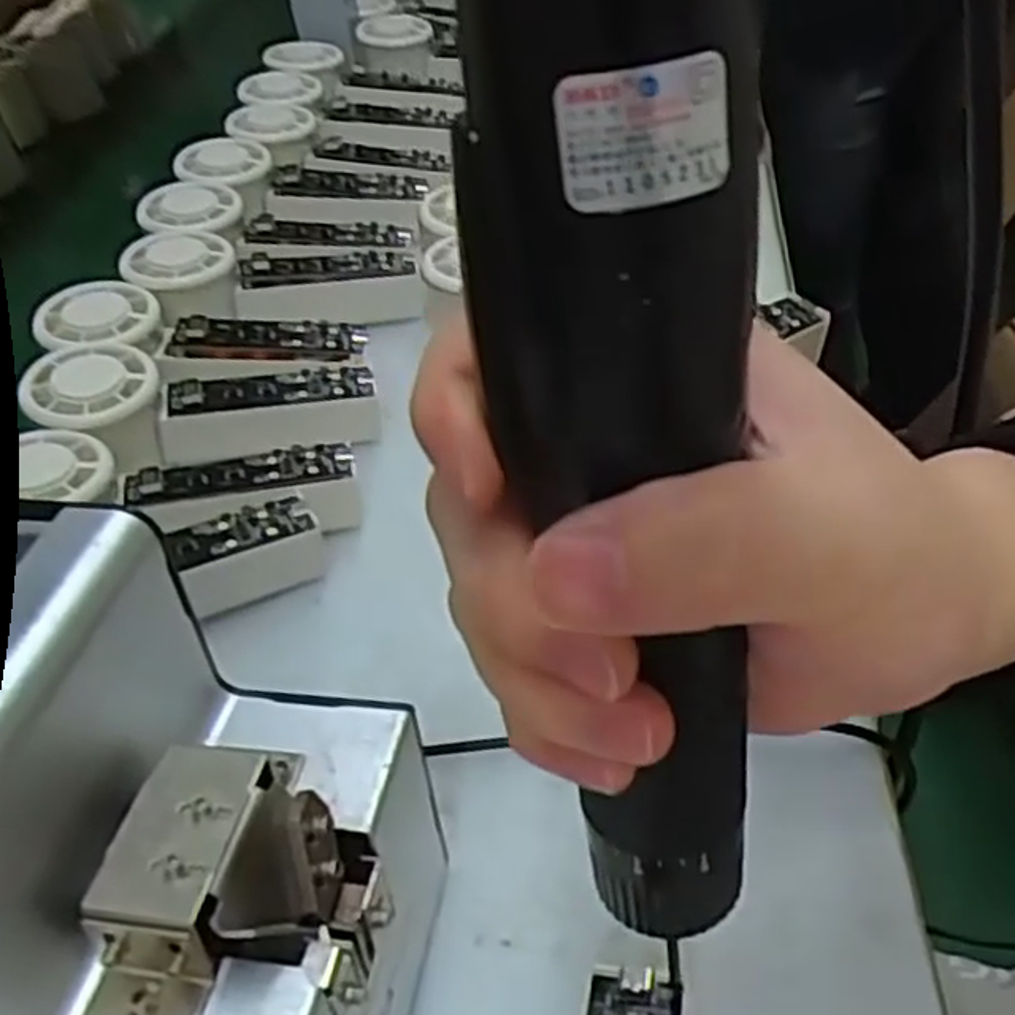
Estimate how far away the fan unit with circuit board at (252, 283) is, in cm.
55.0
